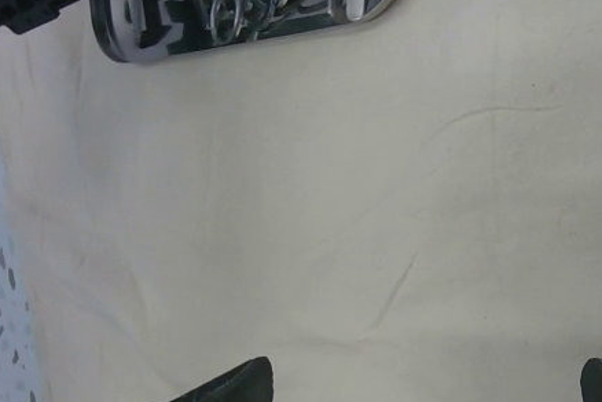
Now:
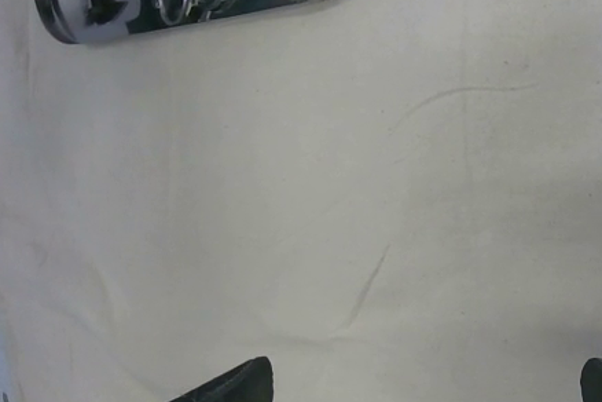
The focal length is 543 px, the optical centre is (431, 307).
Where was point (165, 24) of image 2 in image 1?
[215, 43]
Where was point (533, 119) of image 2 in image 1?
[558, 136]
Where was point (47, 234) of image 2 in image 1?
[86, 238]
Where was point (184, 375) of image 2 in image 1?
[212, 374]
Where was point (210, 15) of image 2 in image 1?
[258, 36]
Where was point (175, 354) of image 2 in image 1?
[204, 354]
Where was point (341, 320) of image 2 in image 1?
[368, 322]
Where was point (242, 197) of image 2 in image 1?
[278, 205]
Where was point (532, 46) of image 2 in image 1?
[558, 70]
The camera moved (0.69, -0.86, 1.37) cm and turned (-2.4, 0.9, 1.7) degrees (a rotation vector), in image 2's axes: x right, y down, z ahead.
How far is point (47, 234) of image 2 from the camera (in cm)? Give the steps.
Same point in image 1: (86, 238)
Lens distortion: too large to triangulate
Depth ≈ 38.5 cm
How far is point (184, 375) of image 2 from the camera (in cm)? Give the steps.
Same point in image 1: (212, 374)
Lens distortion: small
Corrected for the turn = (212, 374) rotated by (2.4, -0.9, -1.7) degrees = (205, 358)
Parallax in x = 205 - 184 = 21 px
Pixels from centre = 205 - 431 = -226 px
Depth = (focal length · move right - pixels from centre · move ahead) / parallax = (543 · 0.69 - (-226) · 1.37) / 21 = (374.67 - (-309.62)) / 21 = 684.29 / 21 = 32.6 cm
